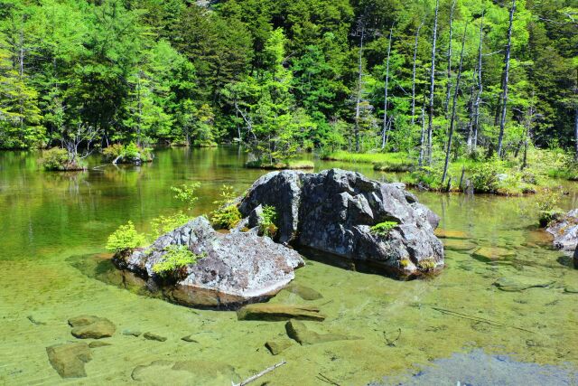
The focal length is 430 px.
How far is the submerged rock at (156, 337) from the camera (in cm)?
642.6
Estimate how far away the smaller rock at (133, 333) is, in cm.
654.3
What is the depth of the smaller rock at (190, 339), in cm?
636.3
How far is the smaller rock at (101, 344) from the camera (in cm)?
616.0
